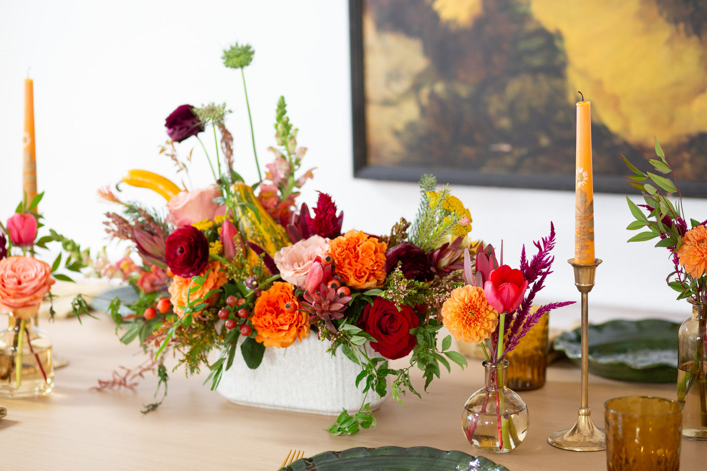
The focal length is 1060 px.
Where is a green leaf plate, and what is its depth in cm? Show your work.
Position in the image: (626, 349)
Edge pixels: (553, 345), (676, 353)
Size in pixels = √((676 − 553)² + (353 − 345)²) = 123 px
Real size ≈ 20.0 cm
Depth = focal length × real size ÷ size in pixels = 1060 × 20.0 ÷ 123 = 172.4 cm
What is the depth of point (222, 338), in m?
1.517
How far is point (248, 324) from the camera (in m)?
1.504
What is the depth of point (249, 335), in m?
1.505
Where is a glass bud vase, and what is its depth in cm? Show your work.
Position in the image: (495, 414)
Edge pixels: (495, 363), (495, 452)
Size in pixels = 452 − 363 = 89 px
Real size ≈ 11.7 cm
Depth = focal length × real size ÷ size in pixels = 1060 × 11.7 ÷ 89 = 139.3 cm
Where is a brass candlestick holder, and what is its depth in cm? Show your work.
Position in the image: (584, 422)
Edge pixels: (579, 450), (585, 264)
Size in pixels = √((585 − 579)² + (450 − 264)²) = 186 px
Real size ≈ 24.7 cm
Depth = focal length × real size ÷ size in pixels = 1060 × 24.7 ÷ 186 = 140.8 cm
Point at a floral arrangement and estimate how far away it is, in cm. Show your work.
Position in the image: (283, 267)
Edge pixels: (107, 224), (441, 304)
Size in pixels = √((441 − 107)² + (304 − 224)²) = 343 px
Real size ≈ 48.8 cm
Depth = focal length × real size ÷ size in pixels = 1060 × 48.8 ÷ 343 = 150.8 cm
